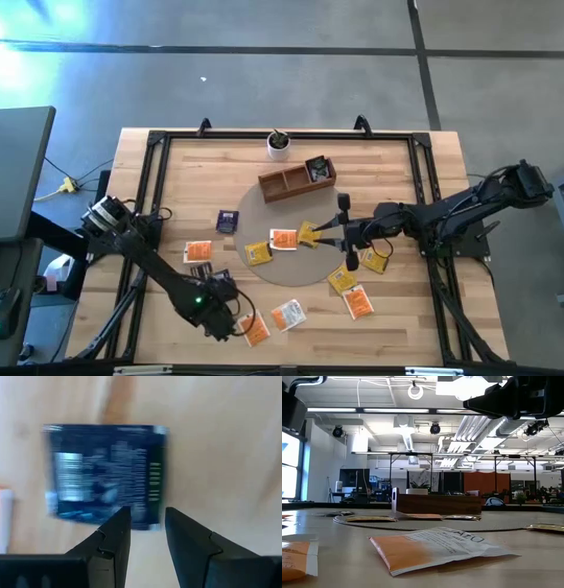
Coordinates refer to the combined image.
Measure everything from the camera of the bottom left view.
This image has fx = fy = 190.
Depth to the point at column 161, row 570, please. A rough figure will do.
14 centimeters.

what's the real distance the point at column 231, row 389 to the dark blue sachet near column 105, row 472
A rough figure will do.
9 centimeters.

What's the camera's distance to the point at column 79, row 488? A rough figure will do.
13 centimeters.

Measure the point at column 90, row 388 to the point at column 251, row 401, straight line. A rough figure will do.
9 centimeters.

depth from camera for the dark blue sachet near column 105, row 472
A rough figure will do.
12 centimeters.

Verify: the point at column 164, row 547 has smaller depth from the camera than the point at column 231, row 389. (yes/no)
No.

